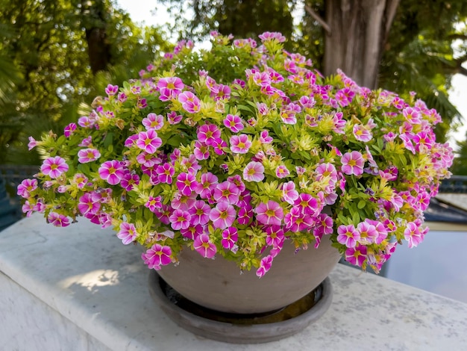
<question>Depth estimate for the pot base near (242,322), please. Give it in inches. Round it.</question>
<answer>It's 39 inches away.</answer>
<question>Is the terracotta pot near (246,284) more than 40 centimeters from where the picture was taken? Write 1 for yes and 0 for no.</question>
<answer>1</answer>
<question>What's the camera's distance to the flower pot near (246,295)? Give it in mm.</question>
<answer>The flower pot near (246,295) sits about 926 millimeters away.</answer>
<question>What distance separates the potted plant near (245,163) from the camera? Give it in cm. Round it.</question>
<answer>Roughly 82 centimeters from the viewpoint.</answer>
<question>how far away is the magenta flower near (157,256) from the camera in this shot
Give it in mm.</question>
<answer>Close to 833 millimeters.</answer>
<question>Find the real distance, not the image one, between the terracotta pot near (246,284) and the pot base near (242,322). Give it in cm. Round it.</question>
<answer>roughly 11 centimeters</answer>
